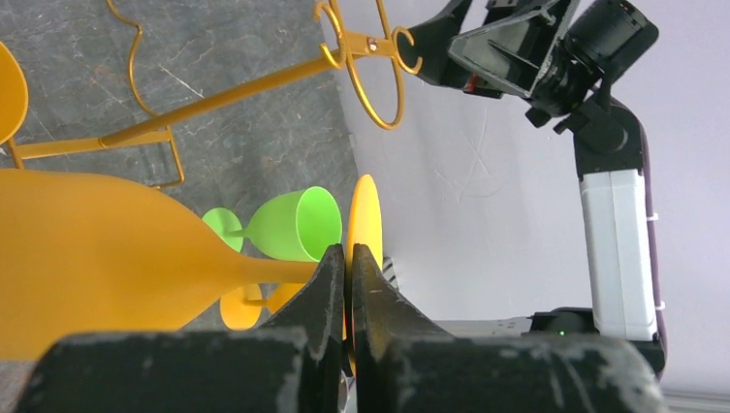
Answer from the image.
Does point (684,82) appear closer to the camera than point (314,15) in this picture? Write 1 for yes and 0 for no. 1
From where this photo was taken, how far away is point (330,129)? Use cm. The depth is 80.5 cm.
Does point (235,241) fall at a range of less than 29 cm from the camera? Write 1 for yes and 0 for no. 0
